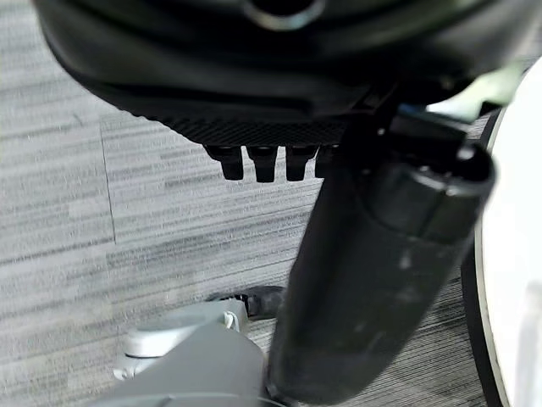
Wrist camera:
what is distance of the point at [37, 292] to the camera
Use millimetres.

Roughly 542 millimetres.

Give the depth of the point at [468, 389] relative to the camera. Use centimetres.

Roughly 59.3 centimetres.

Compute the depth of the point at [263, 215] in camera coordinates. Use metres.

Estimated at 0.622 metres.

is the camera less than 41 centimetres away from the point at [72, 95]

No

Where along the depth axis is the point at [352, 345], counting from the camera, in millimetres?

About 65 millimetres from the camera.

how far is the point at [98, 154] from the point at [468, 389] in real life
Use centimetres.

Around 102.9 centimetres.

